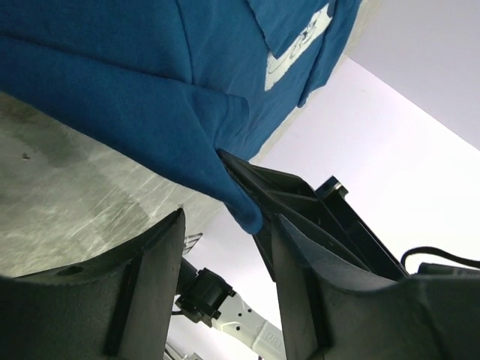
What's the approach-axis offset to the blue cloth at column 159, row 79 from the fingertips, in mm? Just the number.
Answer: 52
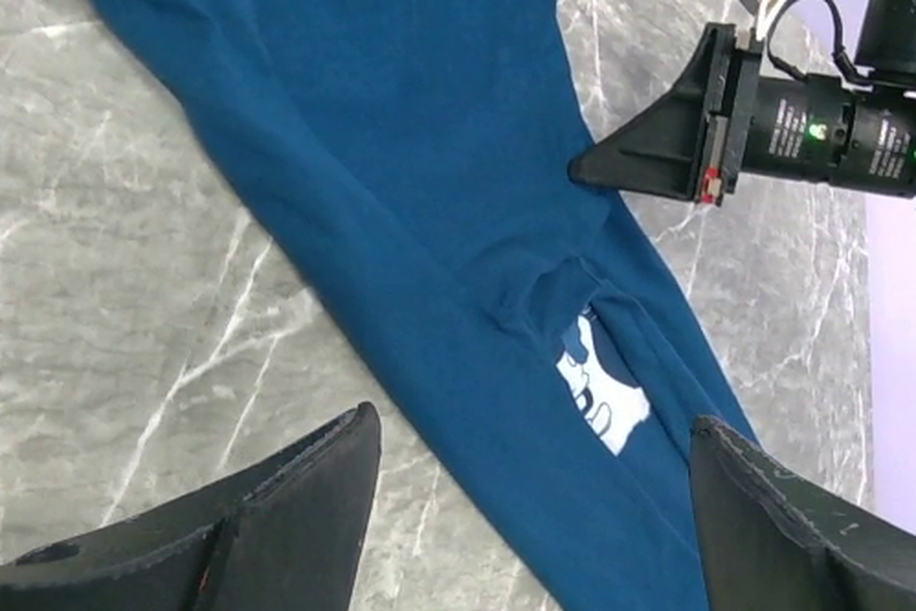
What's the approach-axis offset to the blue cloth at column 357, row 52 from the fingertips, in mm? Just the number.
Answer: 237
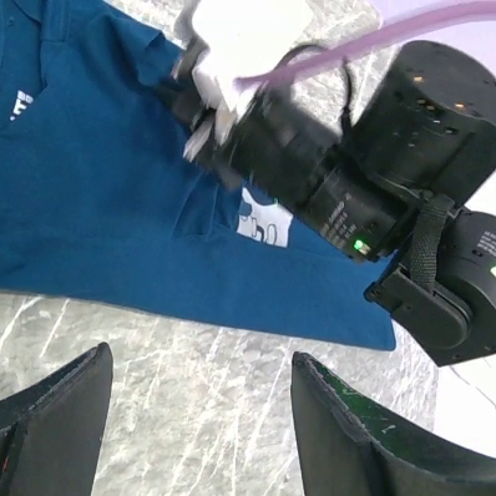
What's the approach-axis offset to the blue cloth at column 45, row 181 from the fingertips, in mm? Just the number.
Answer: 197
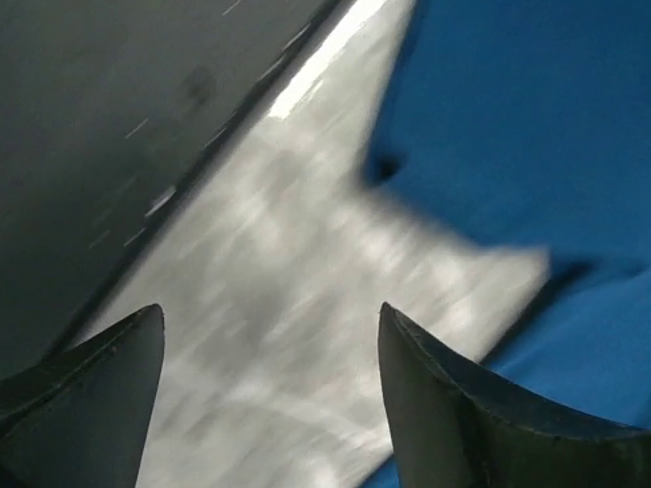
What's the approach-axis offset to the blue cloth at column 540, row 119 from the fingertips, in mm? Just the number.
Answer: 74
